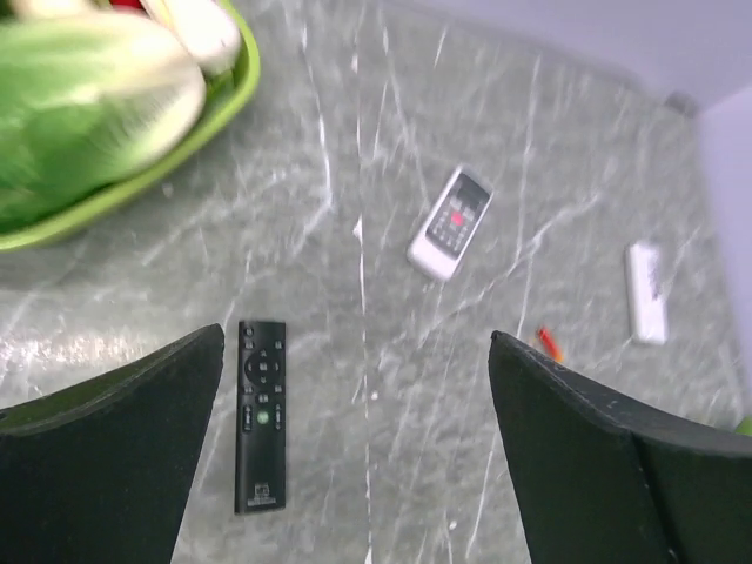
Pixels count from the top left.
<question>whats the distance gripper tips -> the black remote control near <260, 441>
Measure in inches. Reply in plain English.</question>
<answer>The Euclidean distance from the gripper fingertips to the black remote control near <260, 441> is 10.1 in.</answer>
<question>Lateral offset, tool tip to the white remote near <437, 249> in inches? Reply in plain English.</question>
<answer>The side-to-side move that centers the gripper on the white remote near <437, 249> is 2.7 in to the right.</answer>
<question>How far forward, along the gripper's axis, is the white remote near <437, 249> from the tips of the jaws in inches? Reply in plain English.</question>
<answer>To be level with the white remote near <437, 249>, the gripper must still advance 9.8 in.</answer>
